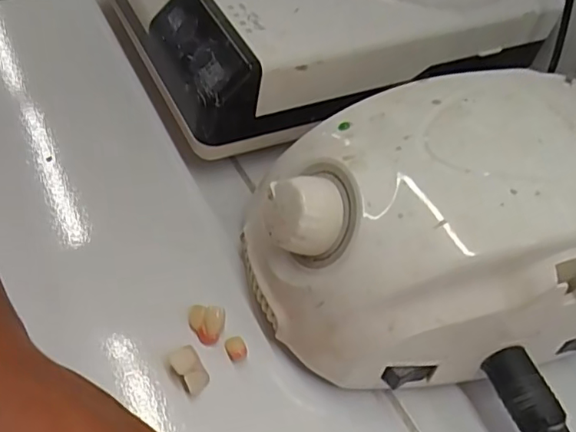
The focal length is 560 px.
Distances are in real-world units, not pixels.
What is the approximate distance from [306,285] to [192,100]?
10.4cm

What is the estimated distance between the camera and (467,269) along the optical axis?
190 millimetres

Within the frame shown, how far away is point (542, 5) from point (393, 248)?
0.19 meters

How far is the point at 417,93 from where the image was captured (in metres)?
0.22

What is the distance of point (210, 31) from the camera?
0.25 m

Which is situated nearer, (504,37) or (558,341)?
(558,341)

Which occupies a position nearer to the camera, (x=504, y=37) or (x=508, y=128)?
(x=508, y=128)

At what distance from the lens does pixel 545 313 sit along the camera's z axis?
20.4cm

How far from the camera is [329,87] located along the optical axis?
26.7cm

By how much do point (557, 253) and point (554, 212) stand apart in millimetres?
13

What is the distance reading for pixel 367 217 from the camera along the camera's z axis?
192mm

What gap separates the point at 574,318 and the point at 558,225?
0.138 feet

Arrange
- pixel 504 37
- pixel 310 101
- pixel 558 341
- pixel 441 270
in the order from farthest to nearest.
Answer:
pixel 504 37 > pixel 310 101 > pixel 558 341 > pixel 441 270

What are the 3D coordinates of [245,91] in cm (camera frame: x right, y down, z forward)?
(-1.9, -5.5, 24.3)

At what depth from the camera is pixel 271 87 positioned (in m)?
0.25

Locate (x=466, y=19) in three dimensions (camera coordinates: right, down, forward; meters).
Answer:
(0.088, -0.099, 0.290)

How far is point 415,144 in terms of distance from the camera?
207mm

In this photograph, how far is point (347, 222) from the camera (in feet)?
0.65

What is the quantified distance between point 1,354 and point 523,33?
294 mm

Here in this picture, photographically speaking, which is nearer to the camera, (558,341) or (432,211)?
(432,211)

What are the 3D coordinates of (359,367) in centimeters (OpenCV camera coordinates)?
(2.5, 5.4, 20.8)

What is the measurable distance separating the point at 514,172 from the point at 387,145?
0.04 metres

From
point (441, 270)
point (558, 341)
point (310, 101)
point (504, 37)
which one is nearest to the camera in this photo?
point (441, 270)
